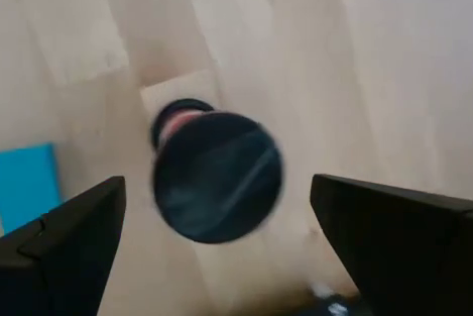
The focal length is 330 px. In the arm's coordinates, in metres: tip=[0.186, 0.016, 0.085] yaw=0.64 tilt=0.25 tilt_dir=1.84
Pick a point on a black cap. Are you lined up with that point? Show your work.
Black cap: at (216, 177)
Going straight down, the gripper lands at: (224, 190)
Offset right in the image ≈ -0.003 m
Offset up in the image ≈ 0.006 m
Image right, in the arm's axes = (cos(yaw), sin(yaw)) = (cos(0.64), sin(0.64)) = (0.802, 0.597)
Image up, in the arm's axes = (-sin(yaw), cos(yaw)) = (-0.597, 0.802)
Move = offset right × image right + offset up × image up = -0.003 × (0.802, 0.597) + 0.006 × (-0.597, 0.802) = (-0.006, 0.003) m
Target = tip + move = (0.186, 0.016) + (-0.006, 0.003) = (0.180, 0.019) m
Distance to move = √((-0.006)² + 0.003²) = 0.007 m
Lined up (within 0.02 m)? 0.007 < 0.02, so yes
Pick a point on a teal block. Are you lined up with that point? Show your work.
Teal block: at (22, 186)
Going straight down, the gripper lands at: (224, 190)
Offset right in the image ≈ -0.099 m
Offset up in the image ≈ -0.020 m
Image right, in the arm's axes = (cos(yaw), sin(yaw)) = (cos(0.64), sin(0.64)) = (0.802, 0.597)
Image up, in the arm's axes = (-sin(yaw), cos(yaw)) = (-0.597, 0.802)
Move = offset right × image right + offset up × image up = -0.099 × (0.802, 0.597) + (-0.020) × (-0.597, 0.802) = (-0.067, -0.075) m
Target = tip + move = (0.186, 0.016) + (-0.067, -0.075) = (0.119, -0.059) m
Distance to move = √((-0.067)² + (-0.075)²) = 0.101 m
Lined up (within 0.02 m)? 0.101 ≥ 0.02, so no
